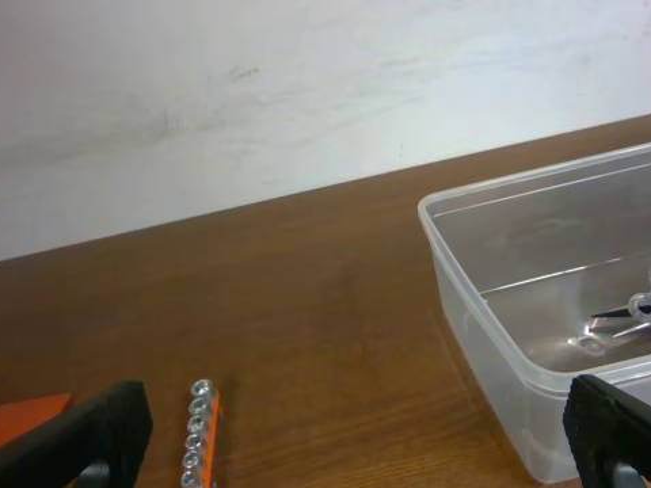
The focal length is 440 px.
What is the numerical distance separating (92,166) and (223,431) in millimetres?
427

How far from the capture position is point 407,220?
19.73 inches

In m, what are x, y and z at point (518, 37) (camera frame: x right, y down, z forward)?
(0.255, -0.273, 0.558)

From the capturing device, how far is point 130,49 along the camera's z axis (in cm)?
53.0

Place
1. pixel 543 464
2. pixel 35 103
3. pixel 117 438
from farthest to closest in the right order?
pixel 35 103 → pixel 543 464 → pixel 117 438

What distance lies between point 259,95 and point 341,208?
0.576ft

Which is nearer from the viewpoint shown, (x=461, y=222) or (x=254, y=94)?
(x=461, y=222)

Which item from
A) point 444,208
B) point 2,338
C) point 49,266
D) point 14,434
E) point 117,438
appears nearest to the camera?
point 117,438

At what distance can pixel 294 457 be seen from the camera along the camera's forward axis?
0.278 metres

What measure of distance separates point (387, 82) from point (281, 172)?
187mm

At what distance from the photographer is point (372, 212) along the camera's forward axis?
21.07 inches

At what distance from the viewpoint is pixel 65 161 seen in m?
0.582

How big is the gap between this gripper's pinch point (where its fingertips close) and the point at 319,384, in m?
0.240

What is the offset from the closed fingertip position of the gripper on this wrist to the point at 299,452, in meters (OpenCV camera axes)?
(-0.023, 0.098, 0.186)

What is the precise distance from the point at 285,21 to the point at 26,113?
1.078 ft

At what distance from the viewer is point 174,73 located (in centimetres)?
54.6

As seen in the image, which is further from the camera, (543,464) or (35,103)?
(35,103)

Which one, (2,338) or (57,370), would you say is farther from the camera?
(2,338)

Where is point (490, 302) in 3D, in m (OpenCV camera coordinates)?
(0.136, 0.049, 0.353)

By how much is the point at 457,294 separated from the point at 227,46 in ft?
1.424

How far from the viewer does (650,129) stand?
22.76 inches

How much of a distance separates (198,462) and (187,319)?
0.585 feet

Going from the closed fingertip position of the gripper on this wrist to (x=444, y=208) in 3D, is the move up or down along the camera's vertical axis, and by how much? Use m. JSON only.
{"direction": "up", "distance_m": 0.060}

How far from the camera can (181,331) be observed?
0.415m

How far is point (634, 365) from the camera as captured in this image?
0.175m

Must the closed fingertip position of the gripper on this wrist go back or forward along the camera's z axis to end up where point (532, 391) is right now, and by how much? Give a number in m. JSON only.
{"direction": "forward", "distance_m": 0.091}

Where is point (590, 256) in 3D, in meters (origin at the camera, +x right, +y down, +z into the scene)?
(0.224, 0.011, 0.354)
